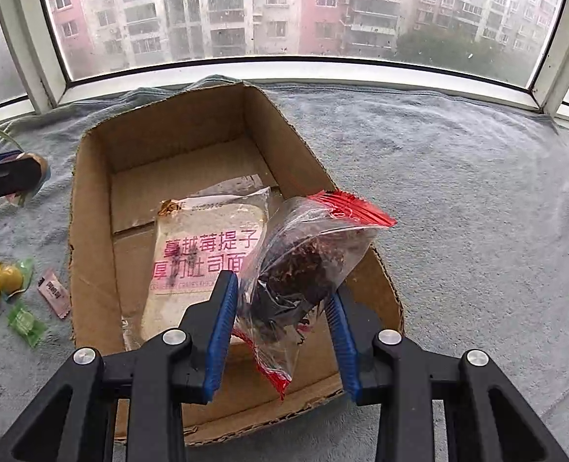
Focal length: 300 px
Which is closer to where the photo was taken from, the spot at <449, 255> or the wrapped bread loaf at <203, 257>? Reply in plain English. Looks like the wrapped bread loaf at <203, 257>.
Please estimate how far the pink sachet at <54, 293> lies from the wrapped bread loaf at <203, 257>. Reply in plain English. Approximately 142 millimeters.
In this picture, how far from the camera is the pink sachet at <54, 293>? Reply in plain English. About 189 millimeters.
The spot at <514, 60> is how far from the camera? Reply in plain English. 345 millimeters, roughly.
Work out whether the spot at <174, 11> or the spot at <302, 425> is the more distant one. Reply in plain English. That's the spot at <174, 11>.
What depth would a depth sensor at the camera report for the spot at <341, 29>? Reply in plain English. Its depth is about 332 millimeters.
